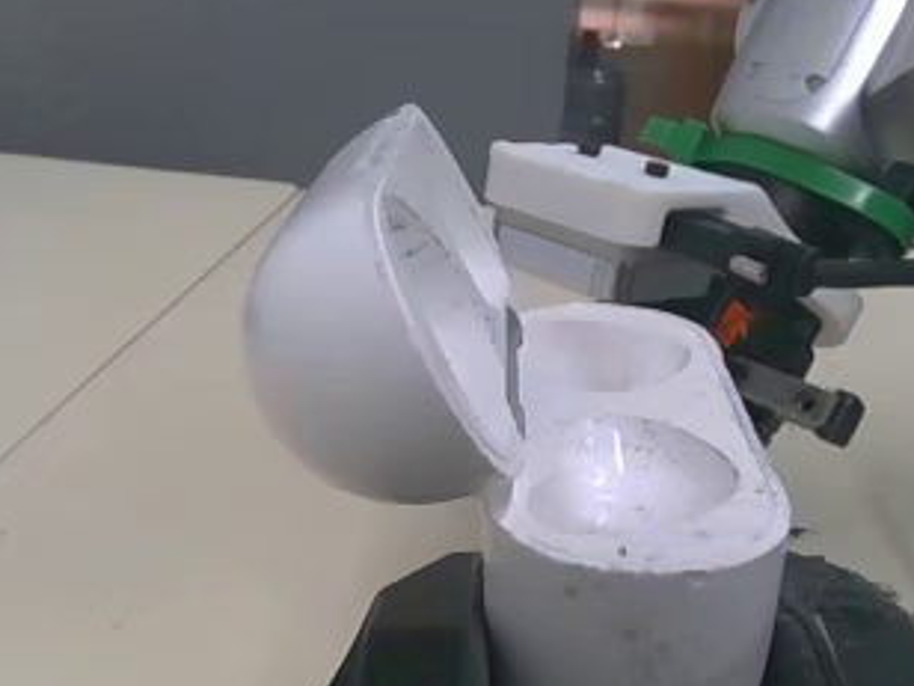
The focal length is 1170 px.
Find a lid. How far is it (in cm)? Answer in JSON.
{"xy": [381, 322], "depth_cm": 7.3}
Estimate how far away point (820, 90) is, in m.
0.29
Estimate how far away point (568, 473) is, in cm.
7.9
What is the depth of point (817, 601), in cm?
8.0
